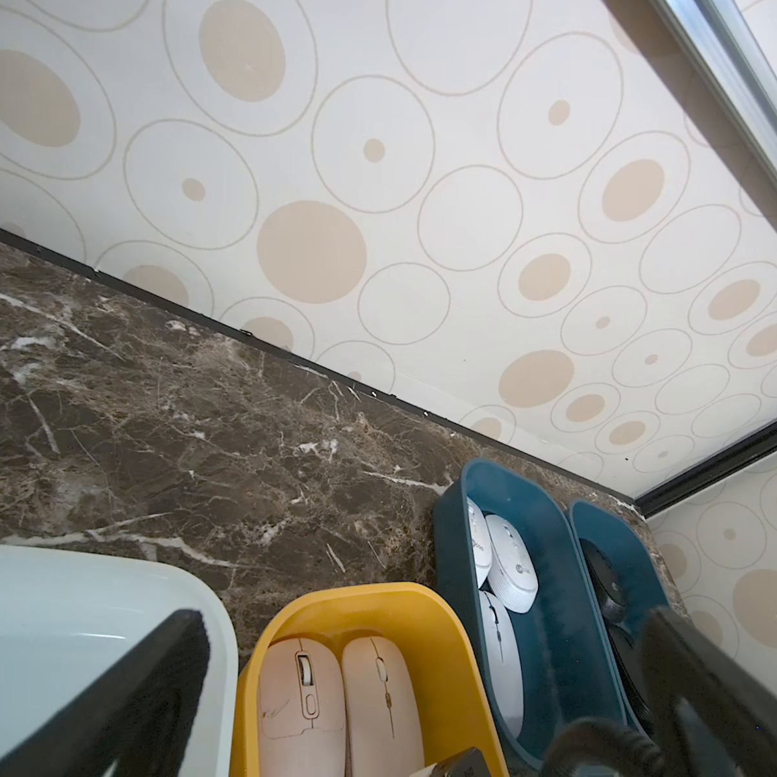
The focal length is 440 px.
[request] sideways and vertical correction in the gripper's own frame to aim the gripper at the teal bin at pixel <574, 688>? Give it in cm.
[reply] Right by 14.7 cm / down by 33.6 cm.
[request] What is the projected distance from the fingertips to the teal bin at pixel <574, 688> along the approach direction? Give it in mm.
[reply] 184 mm.
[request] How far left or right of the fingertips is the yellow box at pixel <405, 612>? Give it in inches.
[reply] Left by 0.4 in.
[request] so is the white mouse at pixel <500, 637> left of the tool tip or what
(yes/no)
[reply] No.
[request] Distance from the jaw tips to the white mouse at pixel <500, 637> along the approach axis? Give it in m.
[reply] 0.190 m.
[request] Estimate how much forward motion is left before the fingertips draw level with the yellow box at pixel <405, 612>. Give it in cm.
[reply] 16.1 cm.
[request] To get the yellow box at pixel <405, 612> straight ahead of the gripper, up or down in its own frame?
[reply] Down.
